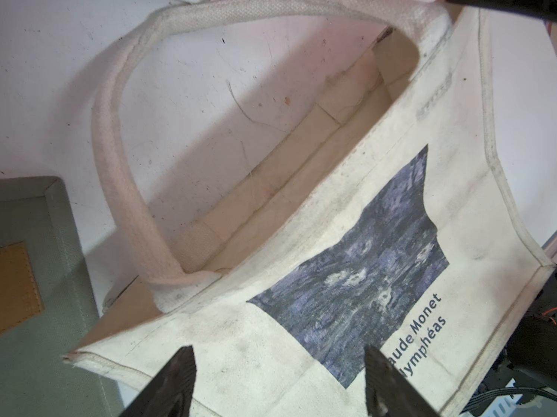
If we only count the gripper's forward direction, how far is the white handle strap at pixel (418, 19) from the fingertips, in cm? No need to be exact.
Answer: 10 cm
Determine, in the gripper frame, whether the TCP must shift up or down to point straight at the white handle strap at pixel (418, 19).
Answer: up
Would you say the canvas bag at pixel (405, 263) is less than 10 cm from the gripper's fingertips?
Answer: no
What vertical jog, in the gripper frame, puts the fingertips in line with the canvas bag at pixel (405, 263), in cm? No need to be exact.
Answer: down by 7 cm
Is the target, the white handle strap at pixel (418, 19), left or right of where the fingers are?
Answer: right
